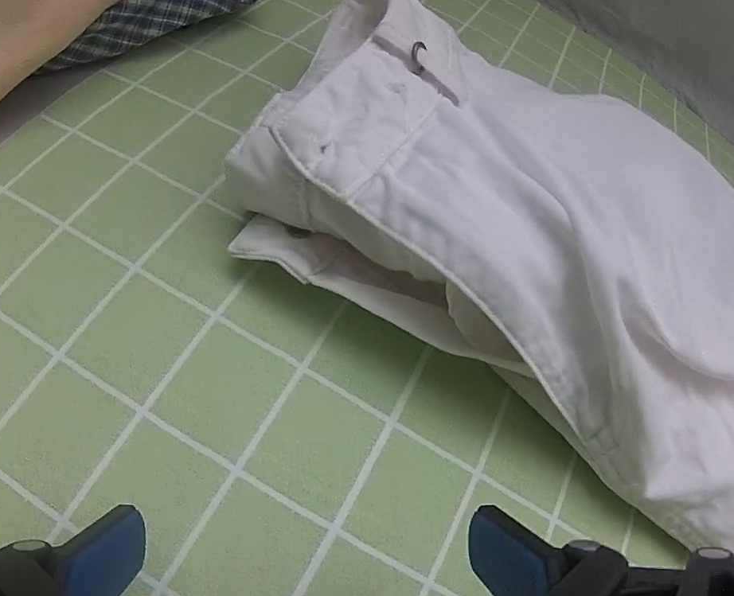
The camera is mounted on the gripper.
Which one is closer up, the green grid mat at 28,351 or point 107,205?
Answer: green grid mat at 28,351
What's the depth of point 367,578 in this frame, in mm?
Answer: 185
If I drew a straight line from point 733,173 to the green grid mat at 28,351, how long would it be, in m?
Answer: 0.550
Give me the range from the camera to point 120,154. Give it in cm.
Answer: 25.2
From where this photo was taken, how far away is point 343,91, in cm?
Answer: 22.0
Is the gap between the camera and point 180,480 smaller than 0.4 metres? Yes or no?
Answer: Yes.
